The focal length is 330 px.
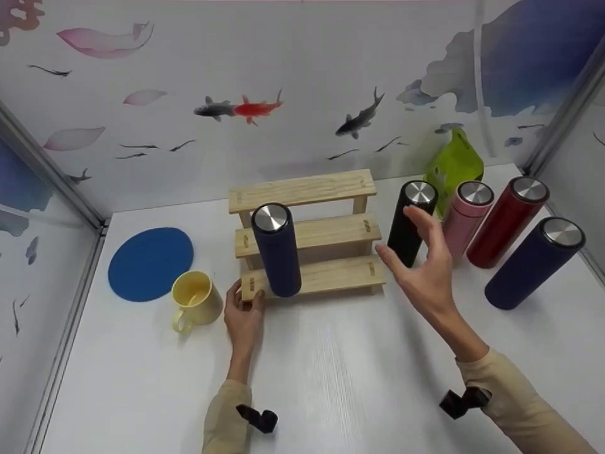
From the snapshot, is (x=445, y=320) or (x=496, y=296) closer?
(x=445, y=320)

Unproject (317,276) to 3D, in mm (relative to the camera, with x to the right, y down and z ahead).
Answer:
(30, 103, 700)

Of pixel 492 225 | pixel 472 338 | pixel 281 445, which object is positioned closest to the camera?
pixel 472 338

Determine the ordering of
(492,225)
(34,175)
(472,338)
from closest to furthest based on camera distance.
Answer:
(472,338), (492,225), (34,175)

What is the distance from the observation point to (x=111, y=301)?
0.748 meters

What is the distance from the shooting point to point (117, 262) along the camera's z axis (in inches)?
31.62

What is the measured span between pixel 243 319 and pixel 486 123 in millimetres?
721

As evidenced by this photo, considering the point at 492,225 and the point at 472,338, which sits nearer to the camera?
the point at 472,338

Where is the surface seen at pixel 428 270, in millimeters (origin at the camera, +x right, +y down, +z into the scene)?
(159, 55, 432)

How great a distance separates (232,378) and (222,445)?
0.094 meters

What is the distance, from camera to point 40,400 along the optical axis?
677 mm

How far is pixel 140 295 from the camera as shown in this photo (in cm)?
75.9

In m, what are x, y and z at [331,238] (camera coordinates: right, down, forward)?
(0.057, 0.023, 0.674)

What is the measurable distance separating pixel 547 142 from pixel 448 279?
0.658 m

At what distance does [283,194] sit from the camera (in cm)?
67.9

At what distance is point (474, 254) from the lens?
749 millimetres

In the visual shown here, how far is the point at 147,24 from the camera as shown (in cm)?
56.7

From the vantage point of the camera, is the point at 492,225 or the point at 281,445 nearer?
the point at 281,445

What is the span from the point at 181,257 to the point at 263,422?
1.429ft

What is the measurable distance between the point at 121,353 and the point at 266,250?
1.268ft

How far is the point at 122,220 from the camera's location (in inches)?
34.96

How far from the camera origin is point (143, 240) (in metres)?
0.836

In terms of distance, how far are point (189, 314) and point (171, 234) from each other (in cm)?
25.5
